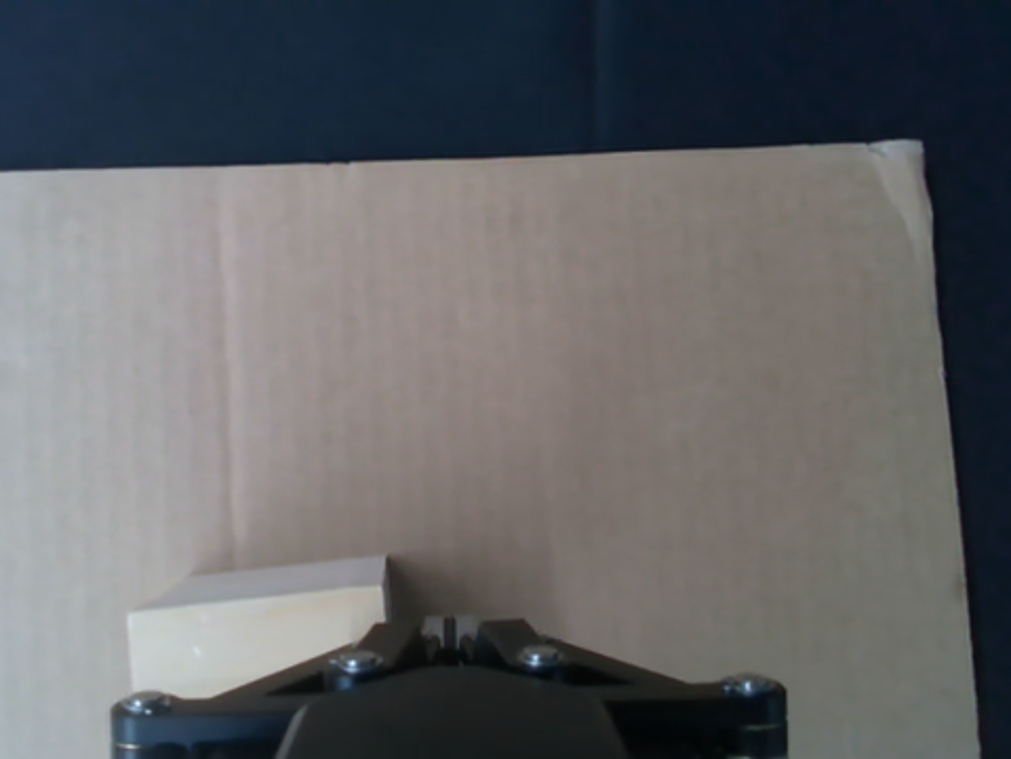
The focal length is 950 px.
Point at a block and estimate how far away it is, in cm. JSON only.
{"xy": [262, 618], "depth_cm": 22.5}
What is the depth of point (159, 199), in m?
0.294
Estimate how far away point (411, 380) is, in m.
0.294
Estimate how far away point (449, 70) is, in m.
0.306
